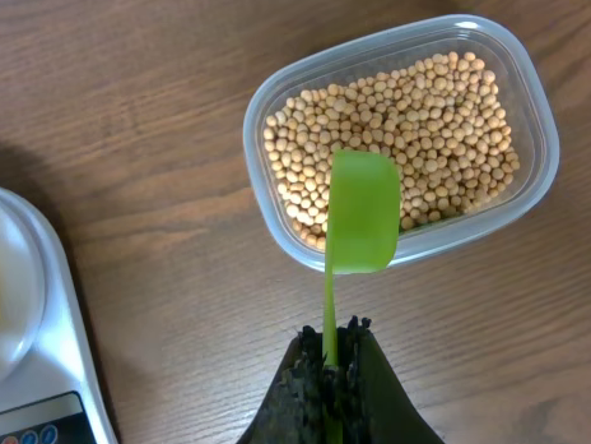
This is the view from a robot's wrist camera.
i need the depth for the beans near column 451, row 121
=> Approx. 23.3 cm
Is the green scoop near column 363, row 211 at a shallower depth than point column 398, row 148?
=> Yes
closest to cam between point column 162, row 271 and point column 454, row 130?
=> Point column 454, row 130
